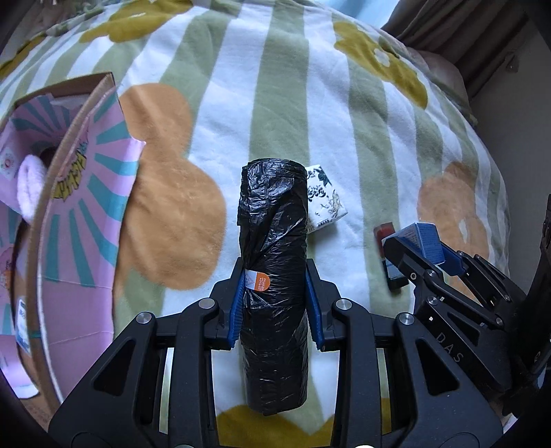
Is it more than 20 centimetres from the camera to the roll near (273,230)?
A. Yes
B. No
B

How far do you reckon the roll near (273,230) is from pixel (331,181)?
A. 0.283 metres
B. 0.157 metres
B

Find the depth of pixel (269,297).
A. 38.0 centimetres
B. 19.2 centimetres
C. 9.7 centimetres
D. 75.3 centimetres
C

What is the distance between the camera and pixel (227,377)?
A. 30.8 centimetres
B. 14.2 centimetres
B

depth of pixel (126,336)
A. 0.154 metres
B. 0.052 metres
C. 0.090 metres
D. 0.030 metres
B

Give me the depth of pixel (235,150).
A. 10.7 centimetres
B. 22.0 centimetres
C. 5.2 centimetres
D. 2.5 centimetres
B

